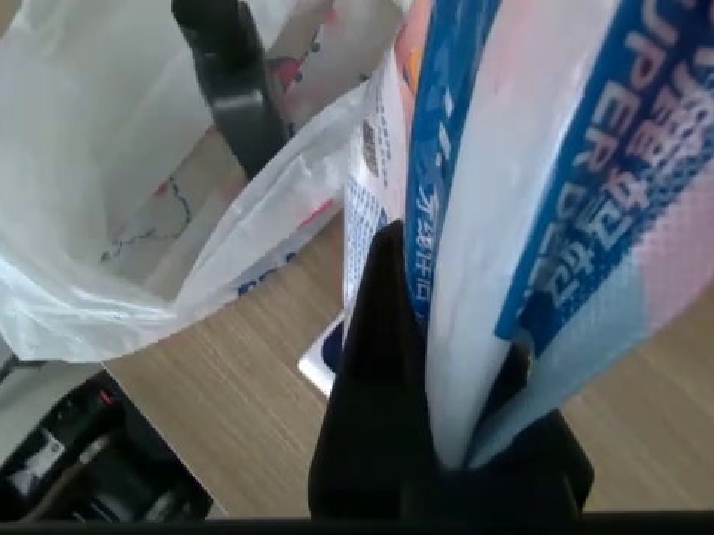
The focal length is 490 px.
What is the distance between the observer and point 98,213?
308 millimetres

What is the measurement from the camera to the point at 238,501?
27.9 centimetres

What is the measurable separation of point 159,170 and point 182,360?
12.3cm

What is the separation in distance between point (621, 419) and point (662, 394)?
0.033 metres

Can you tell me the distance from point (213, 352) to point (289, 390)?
5.2cm

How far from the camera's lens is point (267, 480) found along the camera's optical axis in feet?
0.924

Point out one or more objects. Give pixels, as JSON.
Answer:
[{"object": "packet", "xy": [549, 193]}, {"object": "bottle", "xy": [231, 75]}, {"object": "bag", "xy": [60, 193]}]

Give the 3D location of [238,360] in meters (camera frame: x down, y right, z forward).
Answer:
(0.057, -0.071, 0.297)

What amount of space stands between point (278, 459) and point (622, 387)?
217 mm

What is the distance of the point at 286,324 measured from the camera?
0.305m

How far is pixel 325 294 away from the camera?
0.313 m

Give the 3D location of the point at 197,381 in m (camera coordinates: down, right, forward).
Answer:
(0.068, -0.095, 0.293)

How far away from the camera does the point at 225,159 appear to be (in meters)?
0.316

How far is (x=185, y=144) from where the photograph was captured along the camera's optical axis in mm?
319

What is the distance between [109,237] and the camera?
306 millimetres
